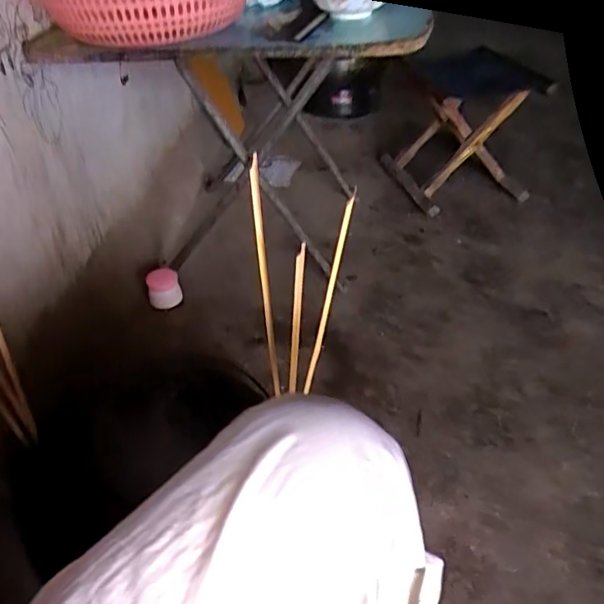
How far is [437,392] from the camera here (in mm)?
882

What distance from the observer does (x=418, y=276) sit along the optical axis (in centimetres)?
116.3

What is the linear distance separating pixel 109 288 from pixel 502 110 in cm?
94.1

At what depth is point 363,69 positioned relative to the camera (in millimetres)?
1749

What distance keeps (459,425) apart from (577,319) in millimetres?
361

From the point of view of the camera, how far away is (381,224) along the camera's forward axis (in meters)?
1.25

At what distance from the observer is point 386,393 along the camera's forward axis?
903mm

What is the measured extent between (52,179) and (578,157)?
1275 millimetres

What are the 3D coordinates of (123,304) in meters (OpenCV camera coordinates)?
(-0.326, 0.005, 1.017)

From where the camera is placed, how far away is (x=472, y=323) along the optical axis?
3.266 feet

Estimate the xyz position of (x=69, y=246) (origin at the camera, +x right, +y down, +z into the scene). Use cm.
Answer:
(-38.8, -9.2, 92.9)

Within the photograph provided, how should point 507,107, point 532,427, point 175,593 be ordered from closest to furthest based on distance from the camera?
1. point 175,593
2. point 532,427
3. point 507,107

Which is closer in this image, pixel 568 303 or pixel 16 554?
pixel 16 554

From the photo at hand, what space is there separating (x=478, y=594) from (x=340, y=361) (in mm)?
446

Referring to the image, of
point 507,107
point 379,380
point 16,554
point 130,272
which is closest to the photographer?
point 16,554

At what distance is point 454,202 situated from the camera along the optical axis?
55.14 inches

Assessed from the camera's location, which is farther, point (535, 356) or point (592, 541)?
point (535, 356)

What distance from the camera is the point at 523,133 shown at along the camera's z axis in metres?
1.57

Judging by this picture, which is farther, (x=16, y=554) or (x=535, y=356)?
(x=535, y=356)

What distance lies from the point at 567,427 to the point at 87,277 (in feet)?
2.67

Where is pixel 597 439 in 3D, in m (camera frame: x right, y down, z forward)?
(0.432, 0.201, 0.812)

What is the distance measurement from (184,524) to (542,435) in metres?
0.69

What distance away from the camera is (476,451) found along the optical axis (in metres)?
0.81
